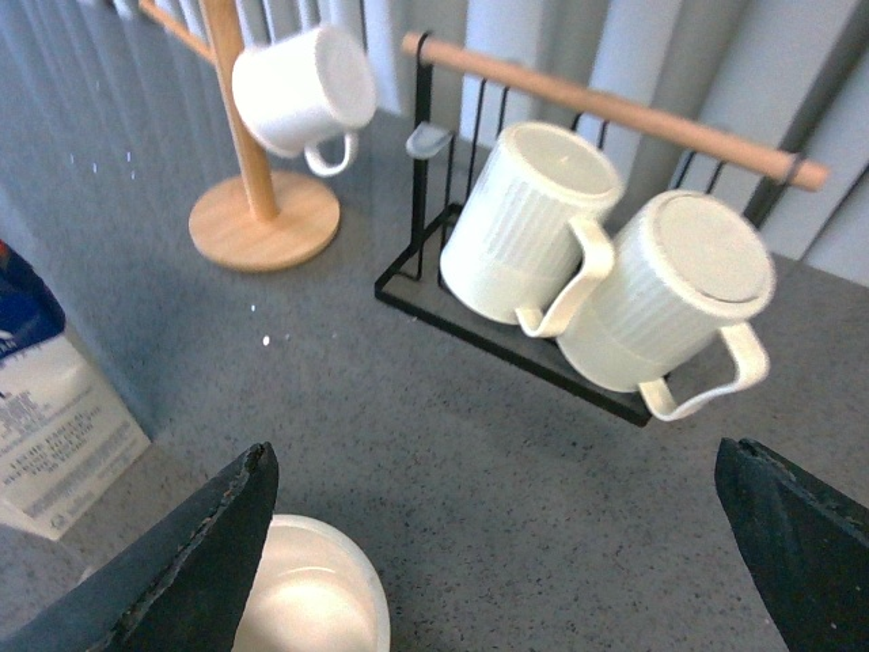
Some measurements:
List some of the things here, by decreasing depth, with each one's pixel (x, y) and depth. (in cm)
wooden mug stand: [261, 219], 47.4 cm
black dish rack: [413, 284], 44.9 cm
white mug: [296, 93], 34.3 cm
white mug: [527, 243], 30.2 cm
white mug: [312, 588], 27.1 cm
white mug: [689, 269], 26.2 cm

